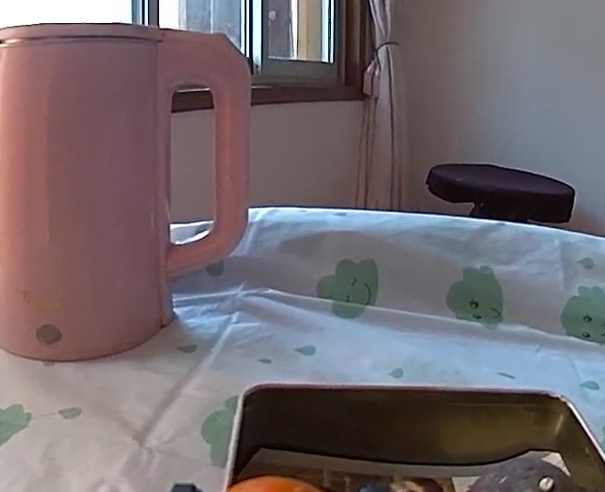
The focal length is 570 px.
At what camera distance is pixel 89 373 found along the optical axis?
321 mm

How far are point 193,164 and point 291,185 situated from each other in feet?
1.799

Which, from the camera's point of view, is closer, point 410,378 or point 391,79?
point 410,378

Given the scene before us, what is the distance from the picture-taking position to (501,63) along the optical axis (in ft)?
7.744

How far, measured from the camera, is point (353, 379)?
32.6 centimetres

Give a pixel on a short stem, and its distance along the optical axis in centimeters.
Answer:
(548, 486), 16.9 centimeters

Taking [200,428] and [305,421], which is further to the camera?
[200,428]

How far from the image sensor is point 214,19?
66.71 inches

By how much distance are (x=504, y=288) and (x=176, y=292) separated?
254 mm

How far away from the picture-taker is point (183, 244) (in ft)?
1.271

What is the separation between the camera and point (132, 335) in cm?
35.9

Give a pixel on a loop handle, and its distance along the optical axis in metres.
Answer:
(232, 152), 0.373 metres

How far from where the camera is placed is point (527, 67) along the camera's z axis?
2.313 metres

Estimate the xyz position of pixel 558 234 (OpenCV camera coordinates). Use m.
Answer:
(0.217, -0.018, 0.446)

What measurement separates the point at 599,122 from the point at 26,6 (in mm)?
2211

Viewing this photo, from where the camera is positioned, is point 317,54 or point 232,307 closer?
point 232,307

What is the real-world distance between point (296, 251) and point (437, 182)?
1.768 m

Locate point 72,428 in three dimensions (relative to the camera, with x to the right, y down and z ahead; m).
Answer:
(-0.121, 0.092, 0.265)

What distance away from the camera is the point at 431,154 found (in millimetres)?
2591

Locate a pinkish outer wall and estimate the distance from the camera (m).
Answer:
(82, 189), 0.324 m
